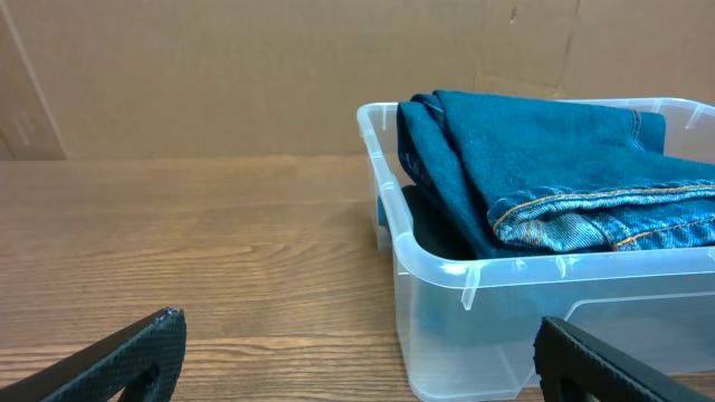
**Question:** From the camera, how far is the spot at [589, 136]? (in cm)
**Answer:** roughly 38.6 centimetres

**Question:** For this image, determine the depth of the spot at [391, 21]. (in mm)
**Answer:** roughly 536 millimetres

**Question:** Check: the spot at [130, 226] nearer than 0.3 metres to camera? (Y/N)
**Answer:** N

